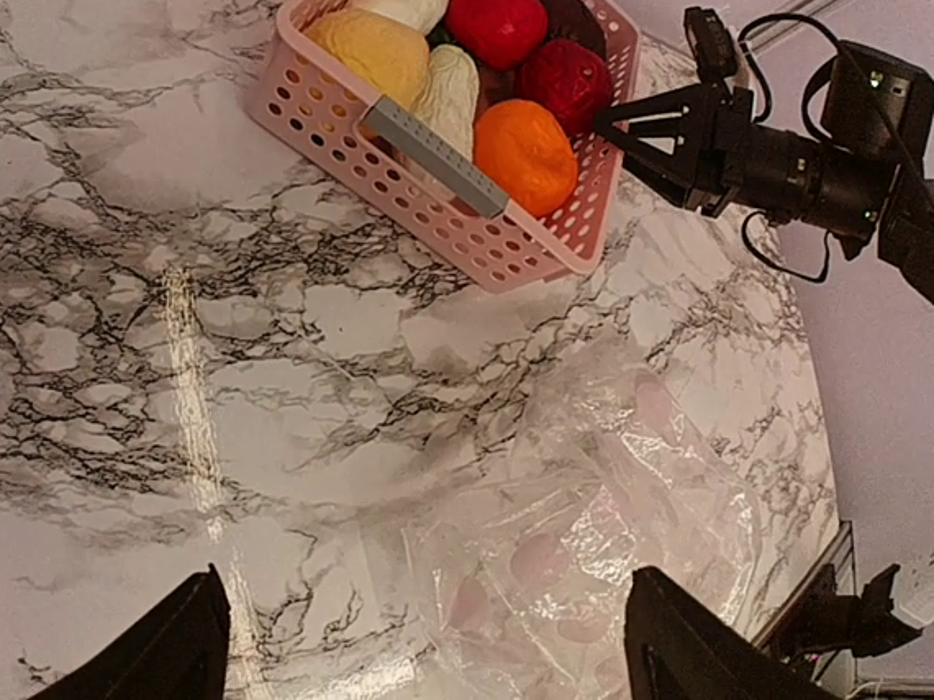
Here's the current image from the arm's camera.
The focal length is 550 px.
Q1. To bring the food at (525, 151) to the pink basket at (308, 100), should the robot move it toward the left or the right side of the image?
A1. left

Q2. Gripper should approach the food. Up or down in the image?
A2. up

